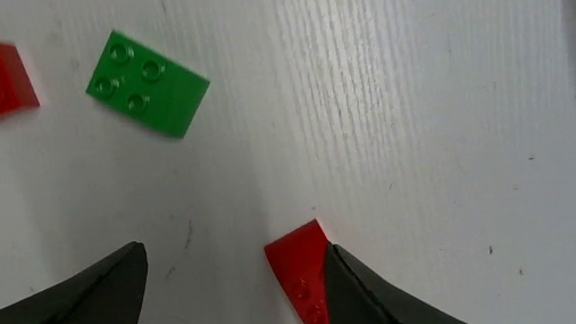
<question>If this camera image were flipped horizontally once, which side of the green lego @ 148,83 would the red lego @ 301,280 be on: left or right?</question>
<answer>left</answer>
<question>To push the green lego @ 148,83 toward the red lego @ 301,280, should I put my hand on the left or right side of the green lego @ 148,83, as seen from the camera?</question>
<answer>left</answer>
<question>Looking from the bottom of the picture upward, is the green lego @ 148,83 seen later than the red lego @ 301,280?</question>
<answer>yes</answer>
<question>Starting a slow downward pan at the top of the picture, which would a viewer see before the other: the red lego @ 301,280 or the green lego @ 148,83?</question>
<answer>the green lego</answer>
